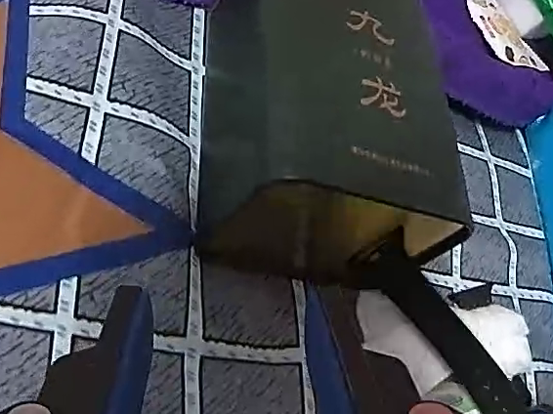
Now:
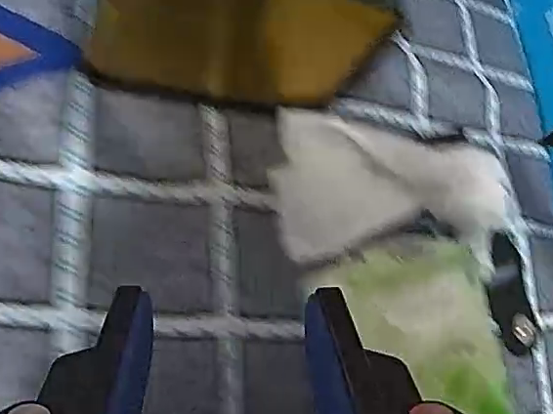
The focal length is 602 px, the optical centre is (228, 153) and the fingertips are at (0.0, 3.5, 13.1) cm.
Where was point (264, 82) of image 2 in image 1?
[338, 255]
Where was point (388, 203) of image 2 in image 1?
[436, 369]
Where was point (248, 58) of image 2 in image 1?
[327, 233]
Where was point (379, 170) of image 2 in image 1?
[430, 340]
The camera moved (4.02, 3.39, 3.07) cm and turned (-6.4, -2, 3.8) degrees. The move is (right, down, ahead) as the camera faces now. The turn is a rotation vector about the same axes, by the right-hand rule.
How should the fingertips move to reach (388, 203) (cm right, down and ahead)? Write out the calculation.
Same point in image 1: (436, 369)
Lens distortion: too large to triangulate
Estimated depth ~ 19.0 cm
Right of the camera ~ 5.2 cm
Down from the camera ~ 1.6 cm
Offset = (right, down, depth) - fingertips = (5.2, 1.6, 19.0) - (0.0, 3.5, 13.1) = (5.2, -1.9, 5.9) cm
Between the fingers? no
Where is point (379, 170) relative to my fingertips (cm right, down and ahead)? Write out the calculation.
Same point in image 1: (430, 340)
Lens distortion: too large to triangulate
Estimated depth ~ 19.1 cm
Right of the camera = (x - centre x) * depth / focal length = (379 - 228) * 19.1 / 602 = 4.8 cm
Down from the camera = (y - centre y) * depth / focal length = (170 - 153) * 19.1 / 602 = 0.5 cm
Offset = (right, down, depth) - fingertips = (4.8, 0.5, 19.1) - (0.0, 3.5, 13.1) = (4.8, -3.0, 6.0) cm
Between the fingers? no
